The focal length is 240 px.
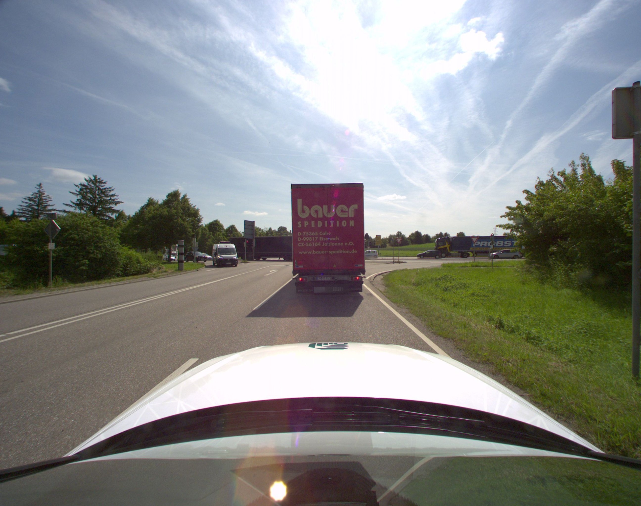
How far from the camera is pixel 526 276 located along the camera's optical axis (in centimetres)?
1072

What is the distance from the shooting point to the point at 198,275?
54.4 feet

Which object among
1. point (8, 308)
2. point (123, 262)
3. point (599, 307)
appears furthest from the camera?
point (123, 262)

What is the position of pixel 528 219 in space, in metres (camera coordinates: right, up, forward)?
(9.85, 1.54, 11.64)

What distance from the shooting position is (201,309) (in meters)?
6.54

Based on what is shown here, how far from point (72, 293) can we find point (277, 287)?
25.7 ft

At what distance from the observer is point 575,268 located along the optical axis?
8.70m

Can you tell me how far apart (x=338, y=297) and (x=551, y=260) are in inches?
403

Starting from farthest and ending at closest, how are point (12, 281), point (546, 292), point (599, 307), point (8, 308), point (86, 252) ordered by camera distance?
1. point (86, 252)
2. point (12, 281)
3. point (546, 292)
4. point (8, 308)
5. point (599, 307)

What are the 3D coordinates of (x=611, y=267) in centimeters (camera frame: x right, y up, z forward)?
(922, -49, 770)

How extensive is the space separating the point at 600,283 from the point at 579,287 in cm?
56

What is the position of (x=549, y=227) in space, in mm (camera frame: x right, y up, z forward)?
(10712, 1143, 11446)

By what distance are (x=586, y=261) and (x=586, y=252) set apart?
977 millimetres

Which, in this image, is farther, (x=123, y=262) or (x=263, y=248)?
(x=263, y=248)

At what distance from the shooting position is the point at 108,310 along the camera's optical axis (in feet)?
21.5

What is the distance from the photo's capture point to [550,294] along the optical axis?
8.22 meters

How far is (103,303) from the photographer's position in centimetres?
752

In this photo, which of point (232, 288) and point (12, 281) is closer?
point (232, 288)

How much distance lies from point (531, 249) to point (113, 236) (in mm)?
26725

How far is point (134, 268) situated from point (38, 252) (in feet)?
16.7

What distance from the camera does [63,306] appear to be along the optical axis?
23.0 ft

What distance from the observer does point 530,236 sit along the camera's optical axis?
11.8 metres

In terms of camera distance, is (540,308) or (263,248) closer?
(540,308)
